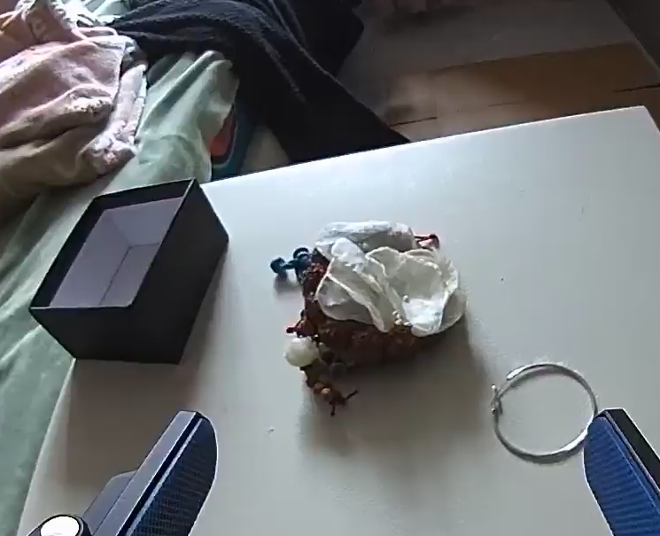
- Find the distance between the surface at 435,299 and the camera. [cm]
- 27.7 cm
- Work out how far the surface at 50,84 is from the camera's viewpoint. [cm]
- 60.2 cm
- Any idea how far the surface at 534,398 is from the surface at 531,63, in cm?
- 124.1 cm
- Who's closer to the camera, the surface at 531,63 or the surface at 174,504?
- the surface at 174,504
